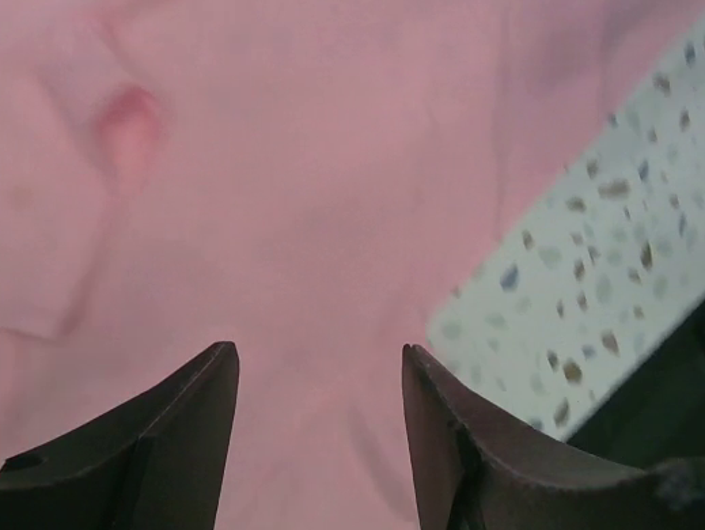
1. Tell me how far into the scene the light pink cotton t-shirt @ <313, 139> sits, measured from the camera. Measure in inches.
12.3 in.
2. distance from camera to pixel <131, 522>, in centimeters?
7.1 cm.
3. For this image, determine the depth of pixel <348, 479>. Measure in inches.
12.7 in.
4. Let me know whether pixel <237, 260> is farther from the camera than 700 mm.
No.
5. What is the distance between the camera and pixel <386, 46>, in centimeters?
32.8 cm.
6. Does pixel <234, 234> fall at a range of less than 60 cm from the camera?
Yes.
